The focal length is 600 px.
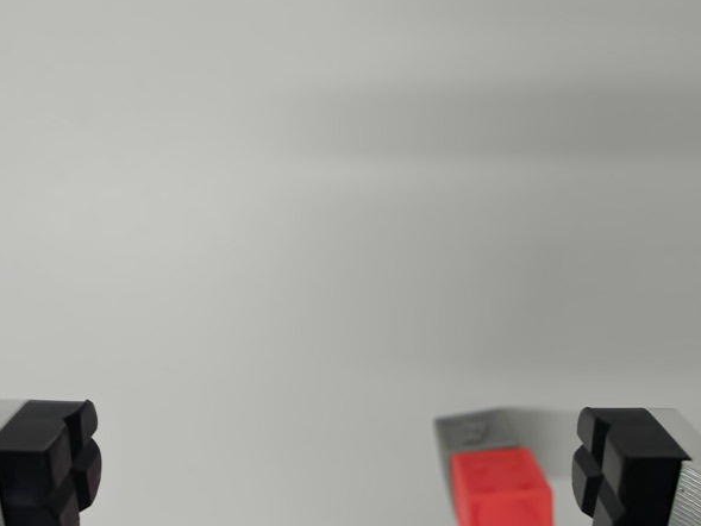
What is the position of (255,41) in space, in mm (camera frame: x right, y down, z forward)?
(-66, -154, 419)

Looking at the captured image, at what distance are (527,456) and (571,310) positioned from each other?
0.118 meters

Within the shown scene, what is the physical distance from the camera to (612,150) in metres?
0.434

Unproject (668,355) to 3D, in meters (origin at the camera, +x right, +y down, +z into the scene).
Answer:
(0.243, 0.071, 0.466)

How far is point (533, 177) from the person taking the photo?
43.9 centimetres

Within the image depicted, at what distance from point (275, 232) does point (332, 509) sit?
9.17 inches

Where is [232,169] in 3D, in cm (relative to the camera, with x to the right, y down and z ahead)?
(-8.6, -6.8, 43.8)

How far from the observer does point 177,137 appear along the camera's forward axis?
1.422 ft

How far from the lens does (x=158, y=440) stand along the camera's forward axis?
0.482m

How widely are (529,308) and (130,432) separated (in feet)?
1.071

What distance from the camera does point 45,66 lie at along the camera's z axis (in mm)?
424

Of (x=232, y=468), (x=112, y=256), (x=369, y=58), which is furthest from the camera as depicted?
(x=232, y=468)

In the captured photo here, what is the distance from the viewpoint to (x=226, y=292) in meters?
0.457

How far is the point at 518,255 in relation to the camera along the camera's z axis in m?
0.450

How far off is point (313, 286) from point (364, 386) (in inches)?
3.55

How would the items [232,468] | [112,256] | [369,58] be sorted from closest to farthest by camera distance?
[369,58] < [112,256] < [232,468]

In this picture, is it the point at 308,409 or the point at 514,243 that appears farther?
the point at 308,409

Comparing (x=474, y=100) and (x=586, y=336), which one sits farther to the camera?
(x=586, y=336)

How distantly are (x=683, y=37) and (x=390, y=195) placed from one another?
22.7 cm

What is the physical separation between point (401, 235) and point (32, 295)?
0.282 metres

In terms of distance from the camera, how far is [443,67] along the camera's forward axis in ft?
1.387

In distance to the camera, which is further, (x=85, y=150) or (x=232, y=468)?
(x=232, y=468)

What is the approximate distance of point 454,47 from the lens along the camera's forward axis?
0.420 meters
